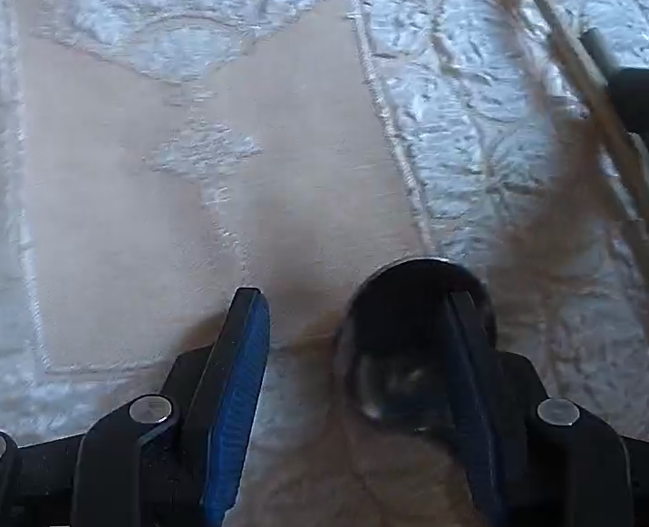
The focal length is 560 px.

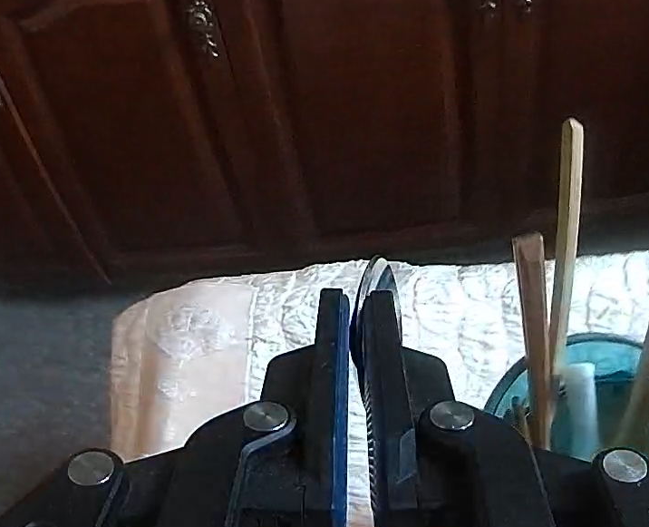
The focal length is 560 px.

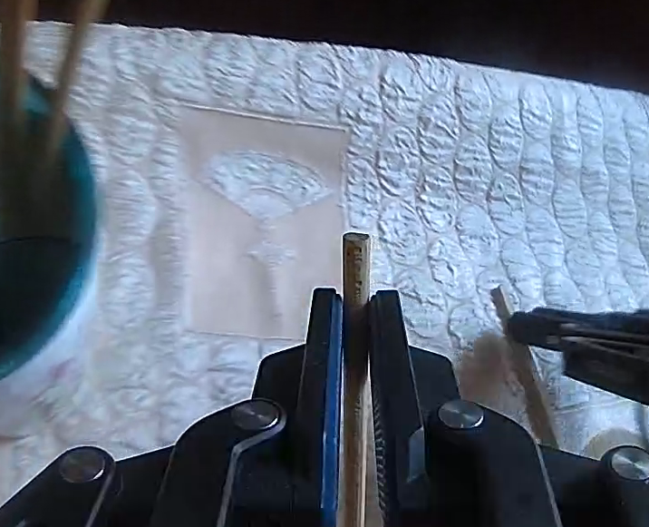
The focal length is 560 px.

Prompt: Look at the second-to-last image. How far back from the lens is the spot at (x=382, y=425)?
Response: 8.3 cm

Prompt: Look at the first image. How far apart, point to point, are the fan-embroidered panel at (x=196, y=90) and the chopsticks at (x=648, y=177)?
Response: 13.4 cm

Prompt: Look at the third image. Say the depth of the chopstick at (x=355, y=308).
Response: 12.1 cm

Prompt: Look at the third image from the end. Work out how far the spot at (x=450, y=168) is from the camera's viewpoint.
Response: 14.2 cm

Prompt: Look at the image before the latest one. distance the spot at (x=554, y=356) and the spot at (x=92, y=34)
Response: 77.6 cm

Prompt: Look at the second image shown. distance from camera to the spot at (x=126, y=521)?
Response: 7.0 cm

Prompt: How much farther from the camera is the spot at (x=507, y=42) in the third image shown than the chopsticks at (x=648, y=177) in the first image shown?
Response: 93.8 cm

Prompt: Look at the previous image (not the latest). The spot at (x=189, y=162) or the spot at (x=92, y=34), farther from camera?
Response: The spot at (x=189, y=162)

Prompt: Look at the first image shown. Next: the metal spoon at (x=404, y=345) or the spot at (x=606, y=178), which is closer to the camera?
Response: The metal spoon at (x=404, y=345)

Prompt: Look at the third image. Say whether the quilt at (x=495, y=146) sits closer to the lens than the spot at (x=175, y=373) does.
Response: No

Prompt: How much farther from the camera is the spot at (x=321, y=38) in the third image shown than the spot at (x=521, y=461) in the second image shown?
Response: 90.2 cm

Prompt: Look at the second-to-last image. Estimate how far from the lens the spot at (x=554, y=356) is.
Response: 19.6 cm

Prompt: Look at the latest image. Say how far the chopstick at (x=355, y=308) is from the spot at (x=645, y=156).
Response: 40.8 cm

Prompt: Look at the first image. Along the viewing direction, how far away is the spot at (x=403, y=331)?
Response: 12.3 cm

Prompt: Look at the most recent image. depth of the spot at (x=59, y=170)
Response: 17.6 cm

